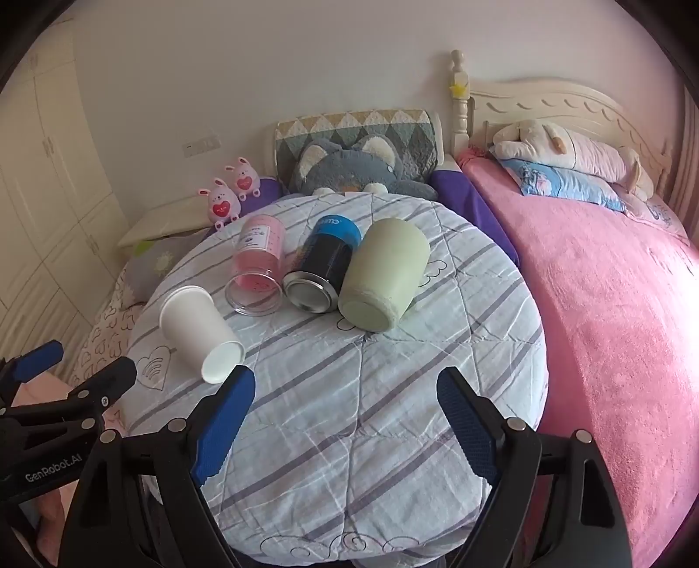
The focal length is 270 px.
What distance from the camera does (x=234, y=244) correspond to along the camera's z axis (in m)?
0.424

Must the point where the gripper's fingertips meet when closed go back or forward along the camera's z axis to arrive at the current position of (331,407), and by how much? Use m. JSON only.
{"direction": "forward", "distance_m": 0.090}

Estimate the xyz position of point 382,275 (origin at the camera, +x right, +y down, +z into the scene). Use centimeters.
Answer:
(3.4, -2.2, 24.1)

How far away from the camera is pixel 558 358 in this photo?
40.1cm

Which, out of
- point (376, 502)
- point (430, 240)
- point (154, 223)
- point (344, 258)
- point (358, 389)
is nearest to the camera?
point (376, 502)

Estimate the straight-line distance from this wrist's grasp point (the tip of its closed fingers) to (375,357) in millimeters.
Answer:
123

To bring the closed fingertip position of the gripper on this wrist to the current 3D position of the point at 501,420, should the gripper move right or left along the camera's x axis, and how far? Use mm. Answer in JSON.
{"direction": "right", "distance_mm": 50}

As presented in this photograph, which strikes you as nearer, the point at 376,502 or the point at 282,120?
the point at 376,502

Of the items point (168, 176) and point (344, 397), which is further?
point (168, 176)

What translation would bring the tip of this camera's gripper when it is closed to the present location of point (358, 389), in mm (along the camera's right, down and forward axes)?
(11, 43, 99)

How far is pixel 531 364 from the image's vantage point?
21.4 cm

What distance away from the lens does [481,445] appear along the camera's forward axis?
0.067 meters

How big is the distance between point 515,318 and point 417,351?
122 millimetres

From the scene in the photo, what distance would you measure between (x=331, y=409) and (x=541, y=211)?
0.865 meters

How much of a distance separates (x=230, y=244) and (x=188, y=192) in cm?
133.3

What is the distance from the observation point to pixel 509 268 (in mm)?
311

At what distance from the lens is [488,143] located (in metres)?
0.954

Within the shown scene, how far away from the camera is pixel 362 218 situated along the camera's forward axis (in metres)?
0.427

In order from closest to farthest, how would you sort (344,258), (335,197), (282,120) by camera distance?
(344,258) → (335,197) → (282,120)

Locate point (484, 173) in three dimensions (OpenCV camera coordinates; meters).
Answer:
(0.550, -0.496, 0.872)

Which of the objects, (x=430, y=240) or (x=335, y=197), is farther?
(x=335, y=197)

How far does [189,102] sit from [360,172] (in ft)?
3.445

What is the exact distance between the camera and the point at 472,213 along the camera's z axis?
658 millimetres

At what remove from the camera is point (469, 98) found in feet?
2.703

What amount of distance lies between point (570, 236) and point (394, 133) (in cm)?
73.7

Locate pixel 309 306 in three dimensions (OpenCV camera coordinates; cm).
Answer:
(-3.8, 0.8, 29.1)

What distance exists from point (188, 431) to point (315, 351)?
0.197m
